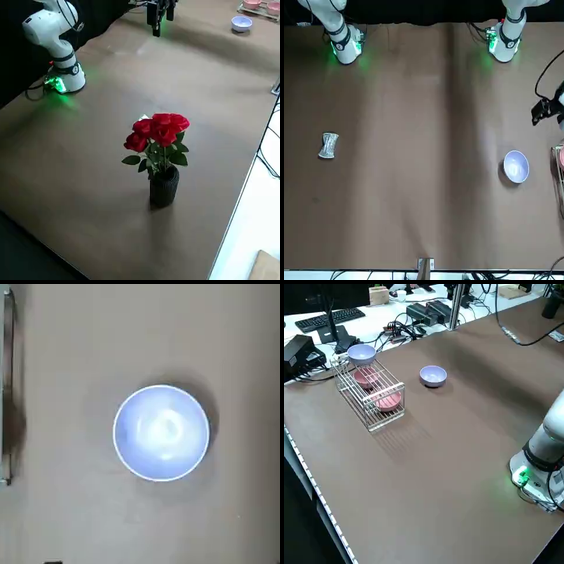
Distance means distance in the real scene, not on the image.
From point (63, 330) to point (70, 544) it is thirty-four centimetres.
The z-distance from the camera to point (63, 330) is fifty-eight centimetres.
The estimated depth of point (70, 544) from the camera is fifty-nine centimetres.
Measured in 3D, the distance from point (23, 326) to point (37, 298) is five centimetres.
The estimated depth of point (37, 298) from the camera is fifty-nine centimetres.
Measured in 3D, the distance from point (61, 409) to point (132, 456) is fourteen centimetres.
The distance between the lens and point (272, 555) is fifty-three centimetres.
